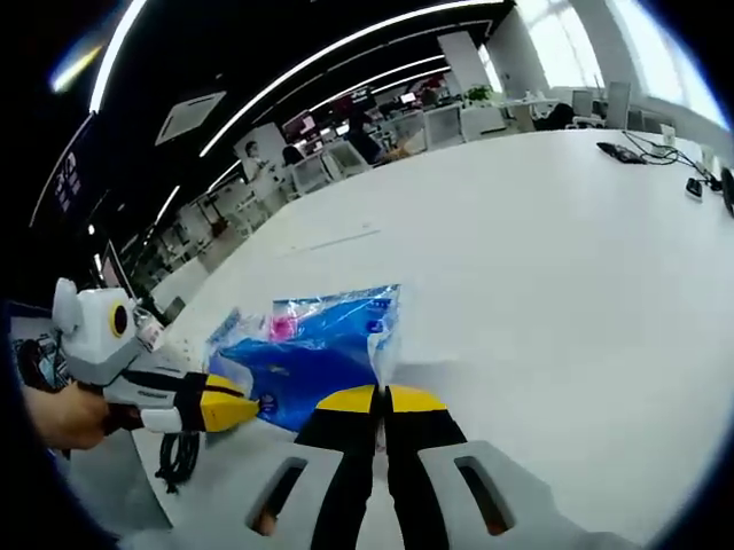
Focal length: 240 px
* **distance from camera to the spot at pixel 328,455 (centimetres):** 5.3
* **depth reading for the tissue pack at 315,350 (centimetres):** 13.6
* **viewer distance to the spot at pixel 391,257 (centimetres):** 34.0
